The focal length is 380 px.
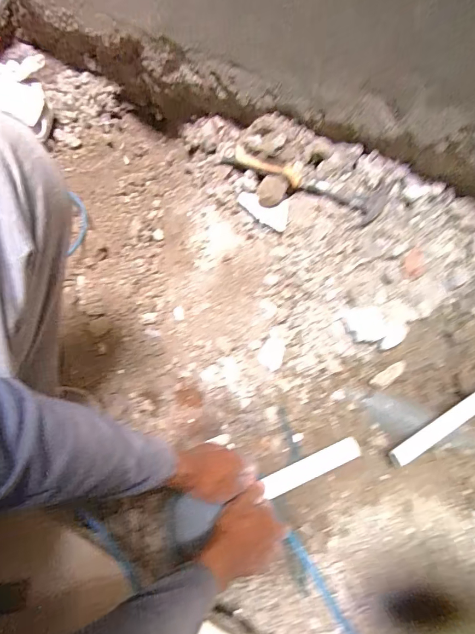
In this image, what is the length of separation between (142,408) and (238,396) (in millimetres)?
163

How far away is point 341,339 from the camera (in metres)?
0.654

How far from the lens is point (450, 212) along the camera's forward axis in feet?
2.248

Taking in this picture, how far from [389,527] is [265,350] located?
1.053 ft

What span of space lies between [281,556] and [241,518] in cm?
14.5

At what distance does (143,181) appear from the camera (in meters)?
0.836

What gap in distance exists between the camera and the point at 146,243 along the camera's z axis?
30.11 inches

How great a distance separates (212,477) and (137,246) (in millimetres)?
466

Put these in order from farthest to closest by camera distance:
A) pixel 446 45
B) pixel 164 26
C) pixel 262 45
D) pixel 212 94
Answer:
pixel 212 94, pixel 164 26, pixel 262 45, pixel 446 45

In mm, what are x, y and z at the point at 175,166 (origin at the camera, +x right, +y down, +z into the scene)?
(-138, -336, 858)

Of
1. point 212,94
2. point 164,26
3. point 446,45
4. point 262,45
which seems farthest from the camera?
point 212,94

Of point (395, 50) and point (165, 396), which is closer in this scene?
point (395, 50)

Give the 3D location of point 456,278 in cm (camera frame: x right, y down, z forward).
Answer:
(39.6, -7.0, 69.2)

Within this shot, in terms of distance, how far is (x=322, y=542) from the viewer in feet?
1.864

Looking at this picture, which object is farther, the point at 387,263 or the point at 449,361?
the point at 449,361

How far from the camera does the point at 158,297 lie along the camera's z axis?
28.67 inches

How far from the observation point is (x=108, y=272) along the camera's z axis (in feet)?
2.277

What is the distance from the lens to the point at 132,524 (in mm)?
568

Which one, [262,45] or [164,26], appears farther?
[164,26]

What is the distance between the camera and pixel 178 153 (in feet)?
2.878

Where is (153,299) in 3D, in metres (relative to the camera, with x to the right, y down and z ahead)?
(-0.158, -0.033, 0.720)

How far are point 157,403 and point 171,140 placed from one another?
62.0 centimetres

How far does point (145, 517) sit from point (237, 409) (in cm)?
21.1
